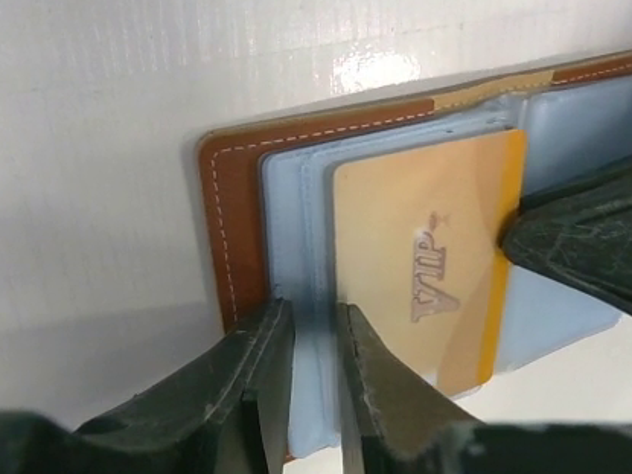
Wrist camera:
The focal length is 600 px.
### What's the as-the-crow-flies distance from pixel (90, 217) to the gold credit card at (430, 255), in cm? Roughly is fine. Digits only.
9

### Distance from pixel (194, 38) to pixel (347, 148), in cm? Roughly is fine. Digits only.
4

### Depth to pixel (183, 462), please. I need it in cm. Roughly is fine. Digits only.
5

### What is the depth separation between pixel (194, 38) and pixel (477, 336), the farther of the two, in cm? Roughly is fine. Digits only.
7

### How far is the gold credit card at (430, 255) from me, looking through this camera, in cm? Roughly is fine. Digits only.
16

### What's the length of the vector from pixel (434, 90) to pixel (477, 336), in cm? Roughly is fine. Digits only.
8

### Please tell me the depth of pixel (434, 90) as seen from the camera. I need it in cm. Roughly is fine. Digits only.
15

